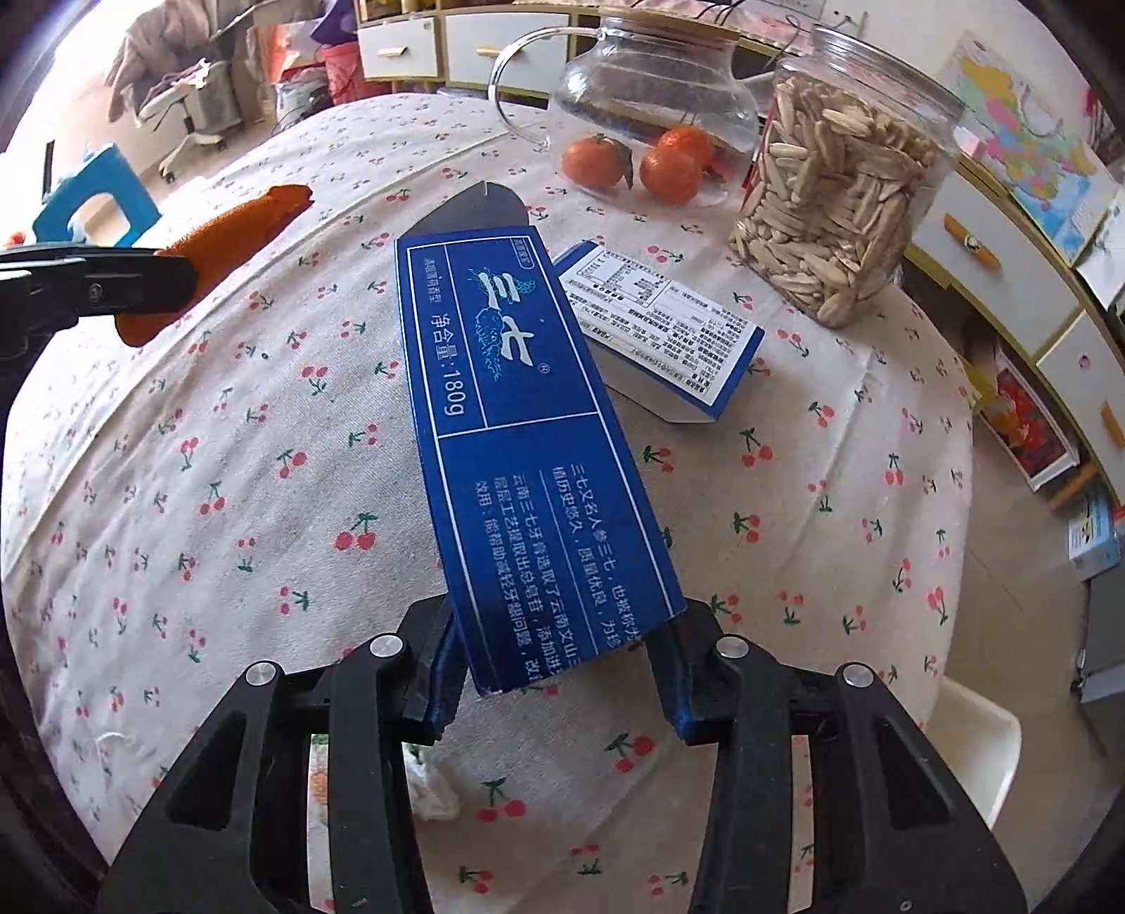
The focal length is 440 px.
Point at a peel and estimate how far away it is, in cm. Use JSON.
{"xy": [232, 226], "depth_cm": 10.1}
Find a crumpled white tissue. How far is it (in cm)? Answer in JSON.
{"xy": [433, 788], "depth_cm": 9.4}
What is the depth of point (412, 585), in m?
0.134
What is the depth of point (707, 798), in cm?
10.3
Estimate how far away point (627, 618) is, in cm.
7.7
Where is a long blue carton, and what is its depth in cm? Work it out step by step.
Position in the image: (521, 451)
Opposite edges: (421, 465), (608, 397)
Span in pixels = √((608 - 421)² + (465 - 397)²) = 199 px
Real span ≈ 4.1 cm
Depth = focal length · real span / span in pixels = 440 · 4.1 / 199 = 9.1 cm
